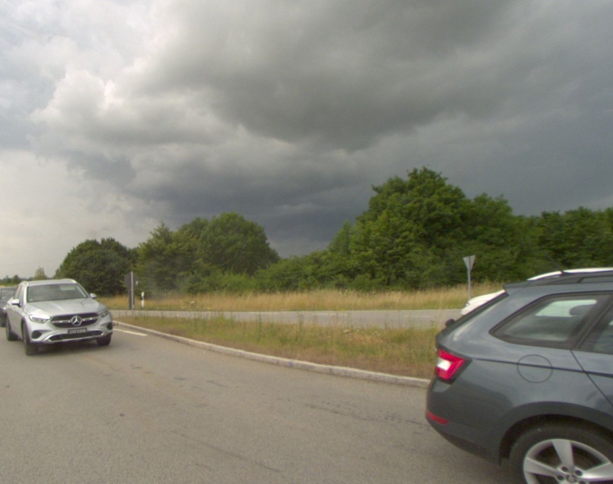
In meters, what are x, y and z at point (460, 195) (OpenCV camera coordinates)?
(10.82, -3.29, 36.59)

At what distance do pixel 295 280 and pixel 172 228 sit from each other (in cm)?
1089

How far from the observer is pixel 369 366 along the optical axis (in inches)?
270

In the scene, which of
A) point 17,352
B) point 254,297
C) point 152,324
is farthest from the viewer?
point 254,297

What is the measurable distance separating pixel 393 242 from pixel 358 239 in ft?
7.96

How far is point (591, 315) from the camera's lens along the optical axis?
2950 millimetres

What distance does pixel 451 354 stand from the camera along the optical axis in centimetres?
333

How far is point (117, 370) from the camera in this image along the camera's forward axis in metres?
7.21

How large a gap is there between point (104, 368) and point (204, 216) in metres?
40.9

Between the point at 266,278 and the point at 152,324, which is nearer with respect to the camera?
the point at 152,324

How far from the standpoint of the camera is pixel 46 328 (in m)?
7.84

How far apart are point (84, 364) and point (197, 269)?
26.7 m

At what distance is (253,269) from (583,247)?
24.8 meters

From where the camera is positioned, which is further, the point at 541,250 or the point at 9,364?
the point at 541,250

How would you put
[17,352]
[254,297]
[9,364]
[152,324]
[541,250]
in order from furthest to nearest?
[541,250]
[254,297]
[152,324]
[17,352]
[9,364]

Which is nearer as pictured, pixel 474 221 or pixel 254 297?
pixel 254 297

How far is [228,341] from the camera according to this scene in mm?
9270

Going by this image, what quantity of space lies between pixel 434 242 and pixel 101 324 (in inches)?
1168

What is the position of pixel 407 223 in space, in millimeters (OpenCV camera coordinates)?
(6847, -1252, 34649)

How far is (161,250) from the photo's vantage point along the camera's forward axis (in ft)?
111

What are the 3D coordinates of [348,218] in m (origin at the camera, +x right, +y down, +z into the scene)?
(2.77, -1.67, 35.40)

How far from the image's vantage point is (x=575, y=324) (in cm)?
295

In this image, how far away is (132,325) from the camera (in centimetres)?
1259
